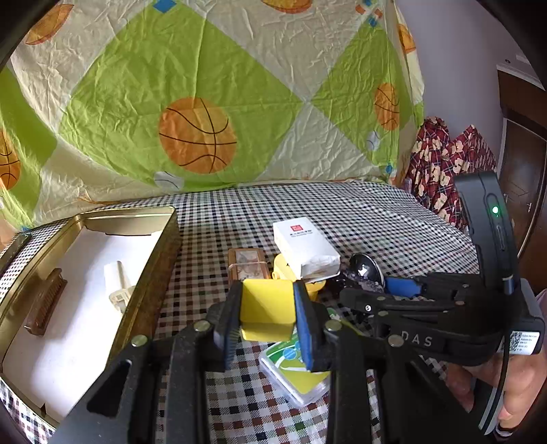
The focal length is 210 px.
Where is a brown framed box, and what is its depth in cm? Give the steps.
Position in the image: (246, 261)
Edge pixels: (227, 268), (265, 260)
Size in the image = √((265 - 227)² + (268 - 260)²) = 39 px
Physical size ≈ 4.3 cm
Depth = focal length · physical size / size in the image = 210 · 4.3 / 39 = 23.2 cm
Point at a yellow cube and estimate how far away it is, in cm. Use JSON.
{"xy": [267, 304], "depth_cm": 10.5}
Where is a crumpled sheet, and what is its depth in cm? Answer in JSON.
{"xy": [205, 102], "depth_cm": 32.6}
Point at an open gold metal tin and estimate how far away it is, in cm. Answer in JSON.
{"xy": [164, 246], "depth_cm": 20.6}
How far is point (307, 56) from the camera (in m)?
0.34
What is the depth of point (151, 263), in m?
0.17
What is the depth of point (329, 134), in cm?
46.1
